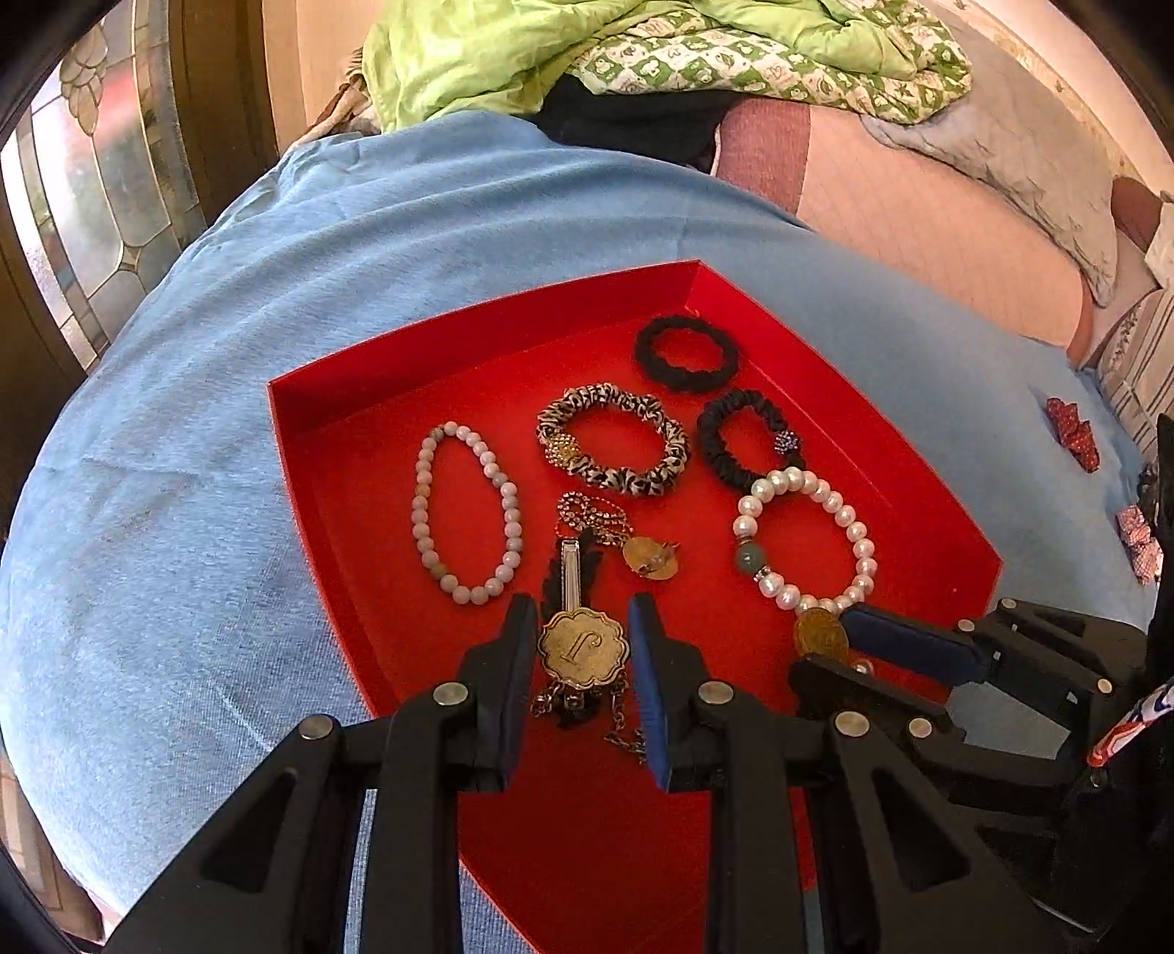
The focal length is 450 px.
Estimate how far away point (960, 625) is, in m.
0.107
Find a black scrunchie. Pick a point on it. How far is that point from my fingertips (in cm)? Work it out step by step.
Where the fingertips would meet: at (583, 607), depth: about 13.1 cm
Black scrunchie: at (679, 379), depth: about 21.0 cm
Ahead = object depth - fingertip depth = 21.0 - 13.1 = 7.9 cm
Right of the fingertips: about 4.6 cm
Down from the fingertips: about -8.8 cm
Total distance = sqrt(ahead^2 + right^2 + down^2) = sqrt(7.9^2 + 4.6^2 + (-8.8)^2) = 12.7 cm
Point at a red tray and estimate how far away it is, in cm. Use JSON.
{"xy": [593, 862], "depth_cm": 10.1}
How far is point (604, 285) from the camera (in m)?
0.214
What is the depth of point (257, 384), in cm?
18.3
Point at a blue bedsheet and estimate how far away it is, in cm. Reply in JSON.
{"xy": [381, 240], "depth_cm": 25.9}
